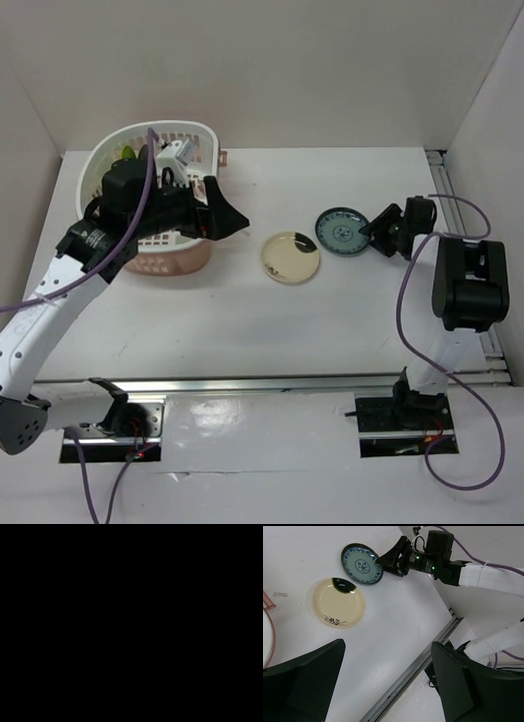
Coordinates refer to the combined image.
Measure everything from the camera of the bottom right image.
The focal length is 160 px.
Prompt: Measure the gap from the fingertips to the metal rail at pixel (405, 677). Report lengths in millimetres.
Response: 421 millimetres.

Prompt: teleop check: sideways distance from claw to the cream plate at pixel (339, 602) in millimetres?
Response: 155 millimetres left.

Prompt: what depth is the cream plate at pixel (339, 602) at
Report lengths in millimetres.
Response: 470 millimetres.

